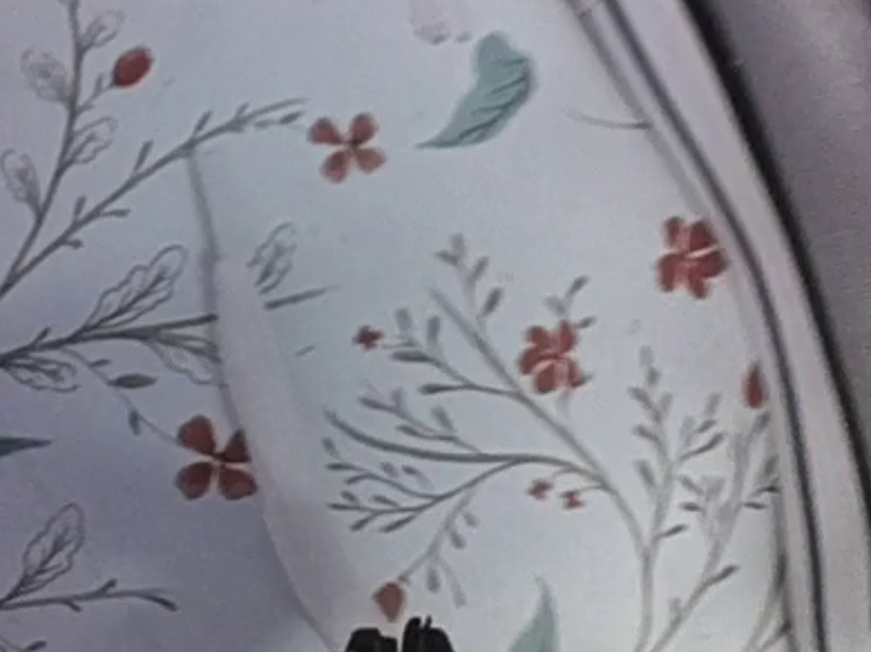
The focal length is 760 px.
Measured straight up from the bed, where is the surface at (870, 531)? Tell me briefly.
Its height is 26 mm.

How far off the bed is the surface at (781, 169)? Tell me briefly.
Its height is 29 mm.

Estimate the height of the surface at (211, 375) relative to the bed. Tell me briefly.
It's 0 mm up.

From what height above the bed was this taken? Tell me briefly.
It's 118 mm up.

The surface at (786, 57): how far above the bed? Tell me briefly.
It's 37 mm up.

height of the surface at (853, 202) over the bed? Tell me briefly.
It's 39 mm up.

